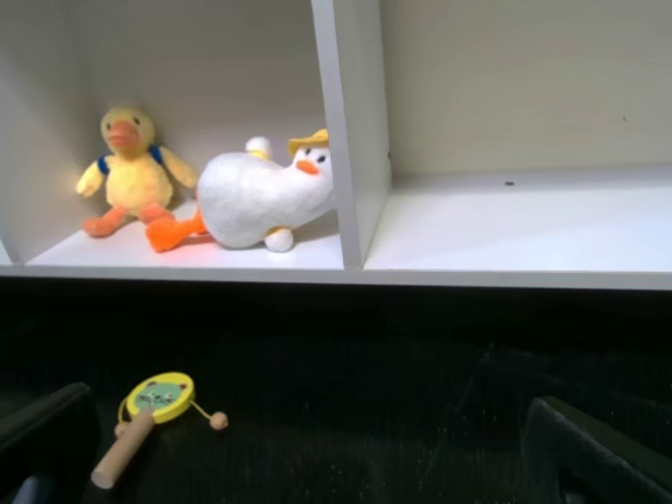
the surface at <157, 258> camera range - 37.8 cm
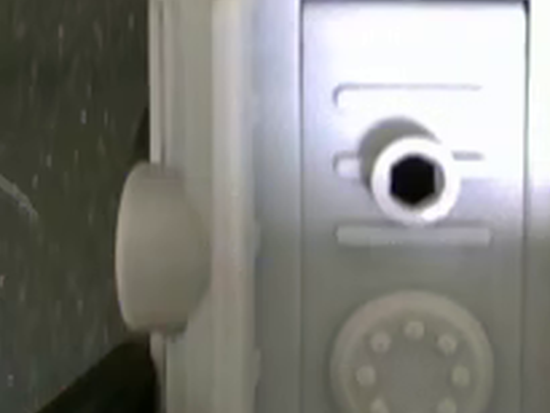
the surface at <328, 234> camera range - 7.5 cm
